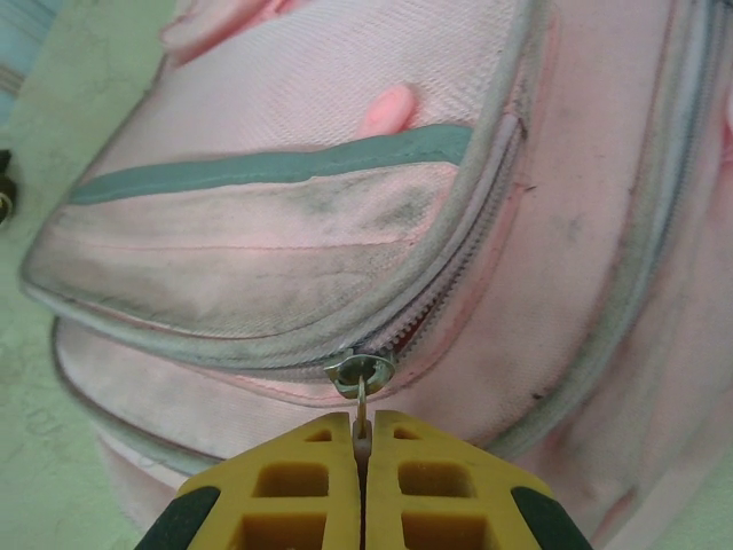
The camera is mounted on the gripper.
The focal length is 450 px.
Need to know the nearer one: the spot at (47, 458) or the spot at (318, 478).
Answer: The spot at (318, 478)
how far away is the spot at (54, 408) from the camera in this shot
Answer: 36.8 cm
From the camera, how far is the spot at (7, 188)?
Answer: 48.6 cm
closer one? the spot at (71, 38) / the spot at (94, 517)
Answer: The spot at (94, 517)
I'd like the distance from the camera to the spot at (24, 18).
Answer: 55.6 cm
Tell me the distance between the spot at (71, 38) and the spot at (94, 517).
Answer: 52.8 cm
